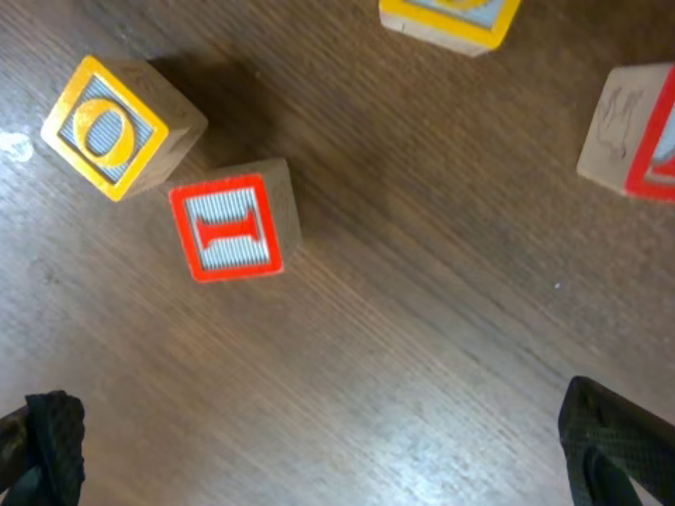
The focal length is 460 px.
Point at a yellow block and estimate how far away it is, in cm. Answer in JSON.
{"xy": [124, 127], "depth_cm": 12.8}
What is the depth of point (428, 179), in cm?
14.8
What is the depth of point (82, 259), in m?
0.183
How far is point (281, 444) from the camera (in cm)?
19.6
